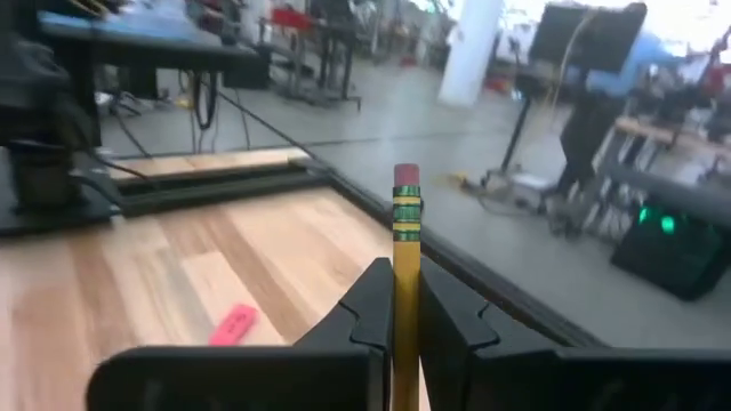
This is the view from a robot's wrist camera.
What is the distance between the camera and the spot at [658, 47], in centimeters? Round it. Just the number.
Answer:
239
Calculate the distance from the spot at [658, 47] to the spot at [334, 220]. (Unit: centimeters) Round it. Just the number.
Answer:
290
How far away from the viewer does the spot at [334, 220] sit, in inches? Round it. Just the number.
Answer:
21
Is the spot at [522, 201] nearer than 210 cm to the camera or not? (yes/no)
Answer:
no
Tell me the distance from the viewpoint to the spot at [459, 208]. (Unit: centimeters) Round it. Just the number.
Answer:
290
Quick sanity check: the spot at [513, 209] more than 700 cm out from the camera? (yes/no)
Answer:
no
